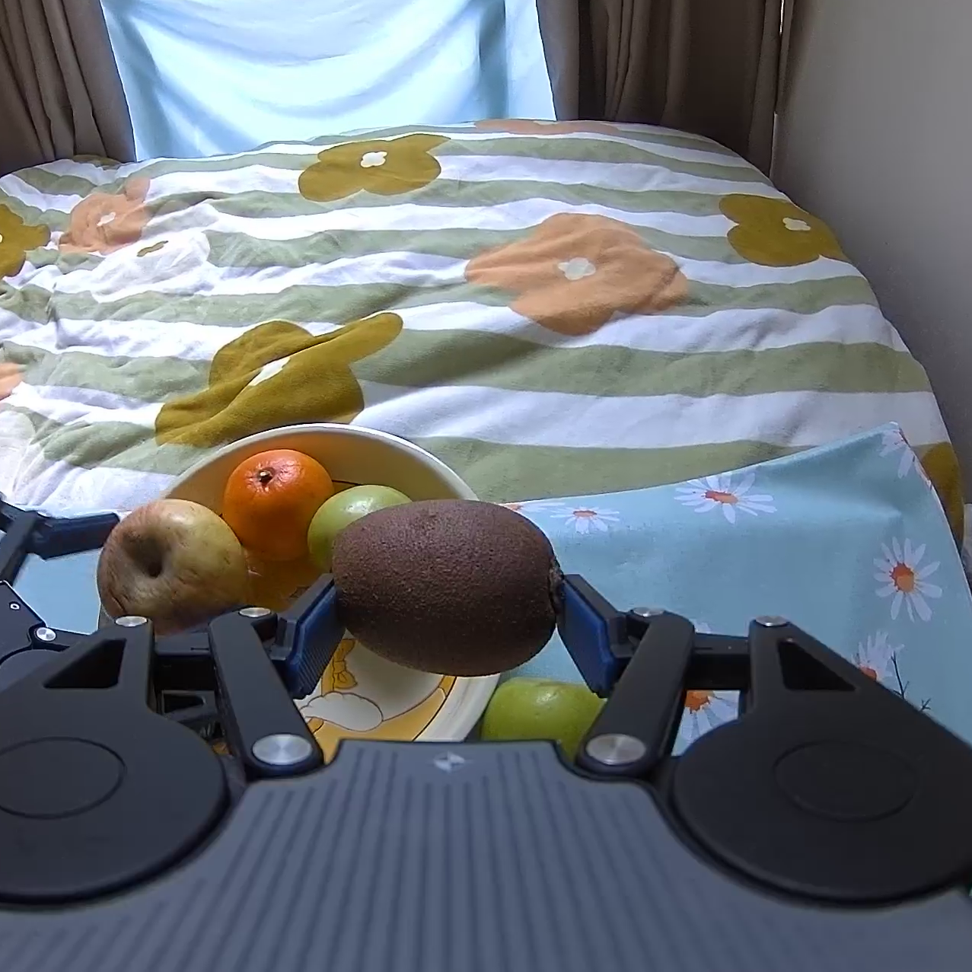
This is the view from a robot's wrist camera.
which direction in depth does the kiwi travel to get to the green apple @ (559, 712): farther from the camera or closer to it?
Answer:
Farther.
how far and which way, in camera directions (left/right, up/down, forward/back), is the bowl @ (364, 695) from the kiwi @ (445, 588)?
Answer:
Left by 3.6 cm; down by 8.0 cm; forward by 11.5 cm.
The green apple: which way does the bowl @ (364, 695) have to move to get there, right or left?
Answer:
Right.
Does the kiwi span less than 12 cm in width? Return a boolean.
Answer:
True
